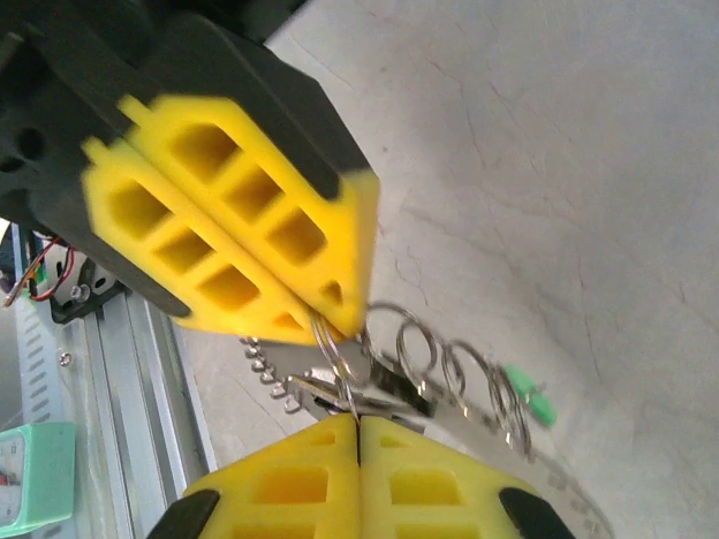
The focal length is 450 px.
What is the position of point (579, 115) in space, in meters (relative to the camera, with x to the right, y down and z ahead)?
(0.117, -0.082, 0.242)

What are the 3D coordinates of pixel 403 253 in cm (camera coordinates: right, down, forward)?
(2.5, -0.9, 25.6)

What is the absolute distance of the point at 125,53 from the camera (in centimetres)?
7.3

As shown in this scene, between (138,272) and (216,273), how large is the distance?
15 millimetres

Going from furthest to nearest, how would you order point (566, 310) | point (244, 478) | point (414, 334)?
point (414, 334)
point (566, 310)
point (244, 478)

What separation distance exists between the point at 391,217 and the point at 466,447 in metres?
0.13

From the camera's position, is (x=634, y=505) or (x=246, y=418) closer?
(x=634, y=505)

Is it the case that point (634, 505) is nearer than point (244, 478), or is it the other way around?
point (244, 478)

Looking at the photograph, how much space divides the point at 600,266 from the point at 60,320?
362 mm

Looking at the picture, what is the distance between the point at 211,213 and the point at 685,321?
0.676 feet

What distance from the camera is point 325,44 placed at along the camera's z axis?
326 millimetres

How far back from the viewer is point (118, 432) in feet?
0.98

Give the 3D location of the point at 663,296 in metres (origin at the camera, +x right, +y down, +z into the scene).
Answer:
(0.136, 0.012, 0.203)

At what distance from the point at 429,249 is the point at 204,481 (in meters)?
0.20

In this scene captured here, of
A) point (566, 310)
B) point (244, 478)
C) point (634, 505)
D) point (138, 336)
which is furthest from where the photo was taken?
point (138, 336)

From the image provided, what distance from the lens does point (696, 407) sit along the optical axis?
188mm

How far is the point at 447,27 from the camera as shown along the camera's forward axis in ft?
0.95

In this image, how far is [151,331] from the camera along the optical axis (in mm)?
309

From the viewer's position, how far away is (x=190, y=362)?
0.29 m

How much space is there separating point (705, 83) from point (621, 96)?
35mm

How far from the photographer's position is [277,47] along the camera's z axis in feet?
1.12

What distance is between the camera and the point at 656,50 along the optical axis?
236mm
